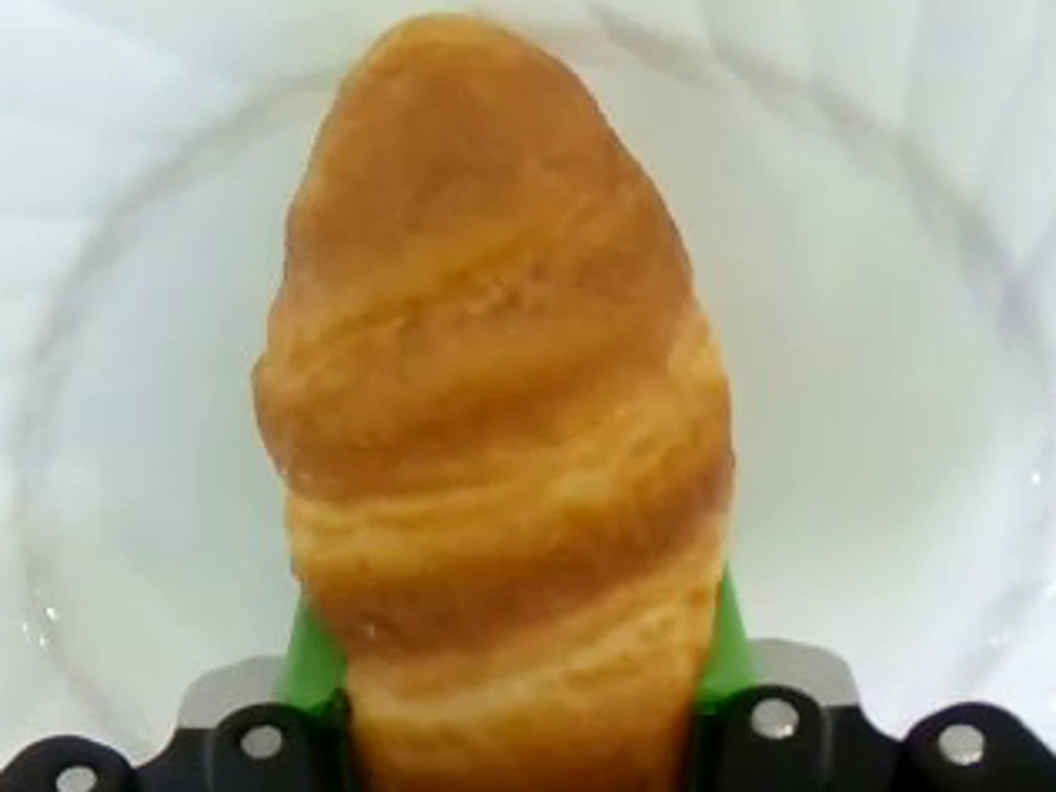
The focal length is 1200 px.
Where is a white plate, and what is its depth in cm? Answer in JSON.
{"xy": [954, 265], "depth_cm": 14.2}
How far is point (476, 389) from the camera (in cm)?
11.3
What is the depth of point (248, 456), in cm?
15.5
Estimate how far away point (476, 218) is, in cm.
11.3
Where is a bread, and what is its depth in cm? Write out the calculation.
Pixel: (496, 439)
Opposite edges: (285, 521), (732, 491)
Size in pixels = sqrt((732 - 285)^2 + (521 - 491)^2) = 448 px
Physical size: about 4.4 cm
Depth = focal length * physical size / size in pixels = 1200 * 4.4 / 448 = 11.8 cm
